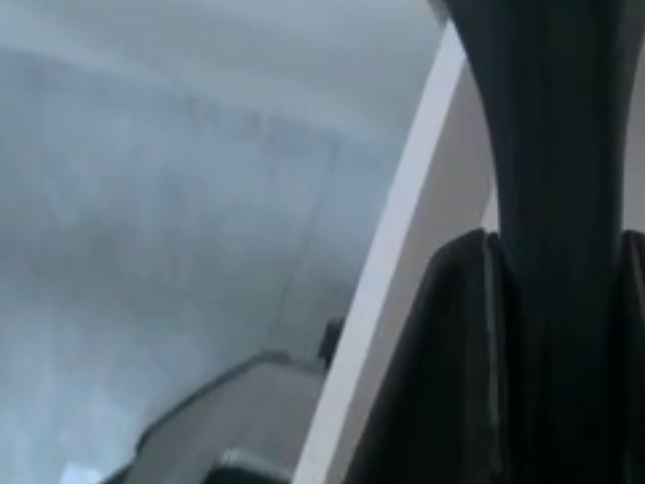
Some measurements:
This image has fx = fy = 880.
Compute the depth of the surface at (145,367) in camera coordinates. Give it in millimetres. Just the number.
1204
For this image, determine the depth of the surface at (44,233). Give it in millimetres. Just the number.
1285
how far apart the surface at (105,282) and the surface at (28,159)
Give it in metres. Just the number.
0.213
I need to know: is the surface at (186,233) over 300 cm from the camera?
No
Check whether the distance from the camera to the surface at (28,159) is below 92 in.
Yes
